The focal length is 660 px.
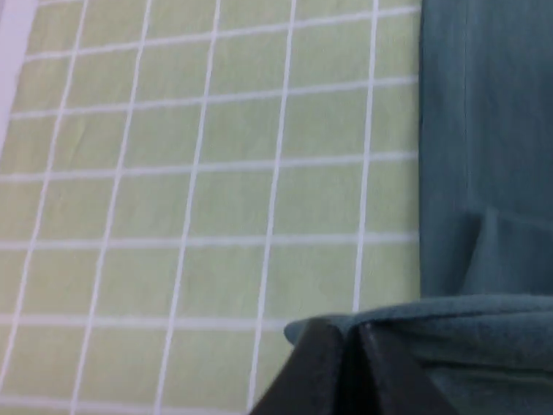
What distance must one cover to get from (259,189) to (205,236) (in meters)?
0.038

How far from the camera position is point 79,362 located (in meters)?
0.356

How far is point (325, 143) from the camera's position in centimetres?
34.4

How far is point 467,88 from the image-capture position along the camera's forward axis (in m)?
0.320

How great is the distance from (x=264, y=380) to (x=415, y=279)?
0.086m

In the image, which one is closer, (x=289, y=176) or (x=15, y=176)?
(x=289, y=176)

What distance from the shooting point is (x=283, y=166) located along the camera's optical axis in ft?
1.145

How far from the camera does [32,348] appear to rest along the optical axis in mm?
371

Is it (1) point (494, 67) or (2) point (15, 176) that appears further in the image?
(2) point (15, 176)

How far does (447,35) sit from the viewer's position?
334 millimetres

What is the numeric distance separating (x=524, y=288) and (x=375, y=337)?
7.62 inches

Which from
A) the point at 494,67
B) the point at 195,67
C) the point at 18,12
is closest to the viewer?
the point at 494,67

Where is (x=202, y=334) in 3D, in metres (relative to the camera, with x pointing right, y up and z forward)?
(-0.036, -0.063, 0.334)

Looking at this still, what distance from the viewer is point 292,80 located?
1.198ft

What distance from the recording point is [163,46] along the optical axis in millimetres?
410

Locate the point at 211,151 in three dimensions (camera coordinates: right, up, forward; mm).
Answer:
(-36, 31, 370)

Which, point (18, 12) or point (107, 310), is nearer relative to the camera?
point (107, 310)

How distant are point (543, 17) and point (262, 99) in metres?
0.153

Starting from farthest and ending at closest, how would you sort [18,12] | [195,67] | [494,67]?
[18,12], [195,67], [494,67]

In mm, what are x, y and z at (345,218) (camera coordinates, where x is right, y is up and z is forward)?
(34, -5, 325)

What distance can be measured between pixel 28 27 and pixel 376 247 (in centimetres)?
30.0

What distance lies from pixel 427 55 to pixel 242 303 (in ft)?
0.517

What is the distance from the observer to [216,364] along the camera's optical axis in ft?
1.069
